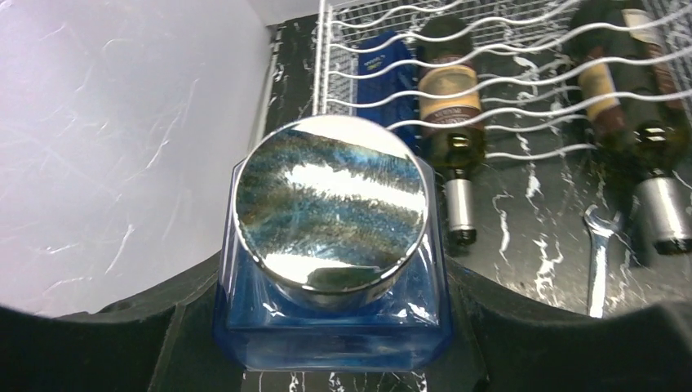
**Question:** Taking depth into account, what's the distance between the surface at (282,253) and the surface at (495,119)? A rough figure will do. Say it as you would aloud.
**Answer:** Forty-five centimetres

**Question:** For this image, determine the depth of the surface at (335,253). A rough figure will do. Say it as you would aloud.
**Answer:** Eight centimetres

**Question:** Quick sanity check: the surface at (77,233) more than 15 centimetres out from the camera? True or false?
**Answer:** True

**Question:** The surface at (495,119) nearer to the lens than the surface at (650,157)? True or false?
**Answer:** False

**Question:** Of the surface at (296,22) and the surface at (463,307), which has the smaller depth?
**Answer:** The surface at (463,307)

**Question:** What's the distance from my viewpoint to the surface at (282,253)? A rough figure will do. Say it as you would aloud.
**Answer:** Eight centimetres

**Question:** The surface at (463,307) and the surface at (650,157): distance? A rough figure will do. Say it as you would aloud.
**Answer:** Thirty-eight centimetres

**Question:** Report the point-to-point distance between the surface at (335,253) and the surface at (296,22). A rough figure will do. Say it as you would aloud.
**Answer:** Sixty-eight centimetres

